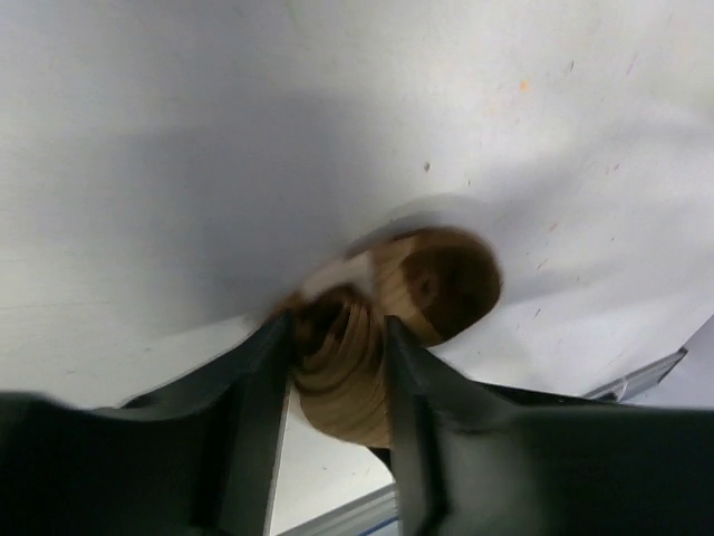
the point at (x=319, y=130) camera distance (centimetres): 12.2
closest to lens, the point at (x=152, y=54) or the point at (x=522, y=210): point at (x=152, y=54)
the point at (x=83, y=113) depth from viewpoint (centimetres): 9.2
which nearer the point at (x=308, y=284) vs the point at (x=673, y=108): point at (x=308, y=284)
